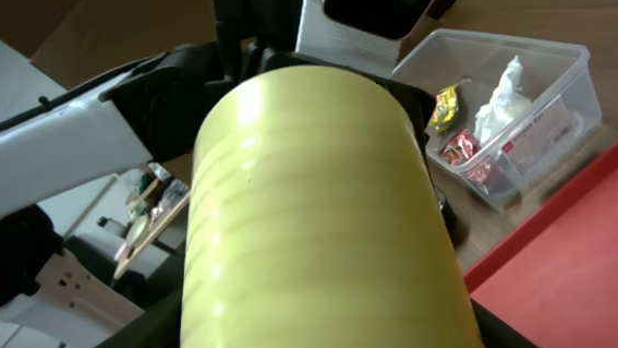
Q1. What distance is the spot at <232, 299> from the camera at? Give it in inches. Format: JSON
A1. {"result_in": 2.5}

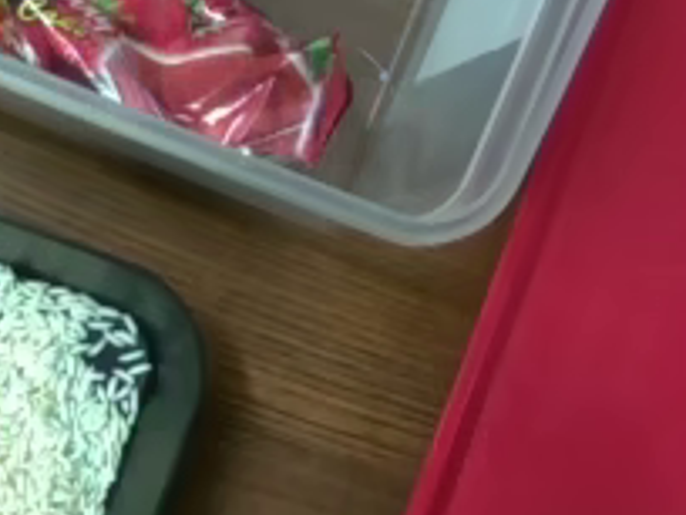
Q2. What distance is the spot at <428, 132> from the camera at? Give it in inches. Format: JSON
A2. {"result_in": 10.3}

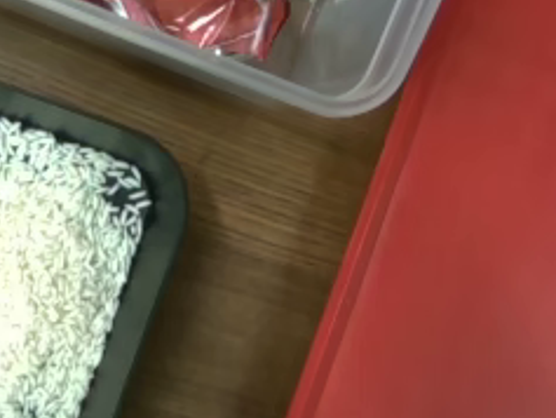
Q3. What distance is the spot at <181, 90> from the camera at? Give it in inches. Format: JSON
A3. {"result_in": 11.6}

